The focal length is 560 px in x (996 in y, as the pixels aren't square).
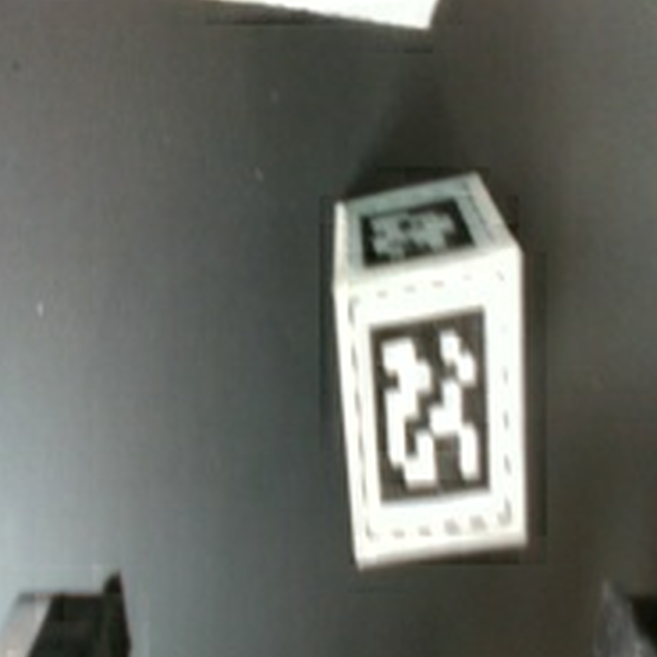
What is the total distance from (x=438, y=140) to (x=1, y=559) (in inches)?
4.80

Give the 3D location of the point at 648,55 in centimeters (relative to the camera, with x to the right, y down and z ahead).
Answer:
(6.5, -3.1, 11.4)

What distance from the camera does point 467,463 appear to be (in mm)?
99

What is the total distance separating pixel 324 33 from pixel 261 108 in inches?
0.63

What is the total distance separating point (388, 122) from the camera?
0.118m

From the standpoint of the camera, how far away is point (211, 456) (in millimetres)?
135

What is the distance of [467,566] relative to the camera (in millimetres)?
139

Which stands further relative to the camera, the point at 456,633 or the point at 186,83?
the point at 456,633

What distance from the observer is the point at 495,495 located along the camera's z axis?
10.0cm

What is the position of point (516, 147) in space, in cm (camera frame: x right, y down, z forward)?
(4.0, -2.1, 11.9)

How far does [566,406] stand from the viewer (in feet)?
0.425

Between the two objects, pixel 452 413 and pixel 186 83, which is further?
pixel 186 83

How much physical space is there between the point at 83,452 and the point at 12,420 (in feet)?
0.056

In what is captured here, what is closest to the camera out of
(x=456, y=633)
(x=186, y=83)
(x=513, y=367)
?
(x=513, y=367)

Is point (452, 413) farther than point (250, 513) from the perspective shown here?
No

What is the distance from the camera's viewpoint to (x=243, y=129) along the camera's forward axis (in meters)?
0.120

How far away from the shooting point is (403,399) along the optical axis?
98 mm

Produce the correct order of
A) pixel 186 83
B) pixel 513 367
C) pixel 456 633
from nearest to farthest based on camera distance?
pixel 513 367
pixel 186 83
pixel 456 633

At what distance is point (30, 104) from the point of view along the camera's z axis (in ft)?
0.393

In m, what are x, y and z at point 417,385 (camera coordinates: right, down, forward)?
(0.015, 0.006, 0.097)

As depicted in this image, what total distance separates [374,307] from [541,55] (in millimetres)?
50

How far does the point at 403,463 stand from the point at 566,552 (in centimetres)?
6.0

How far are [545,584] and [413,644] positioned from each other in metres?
0.033
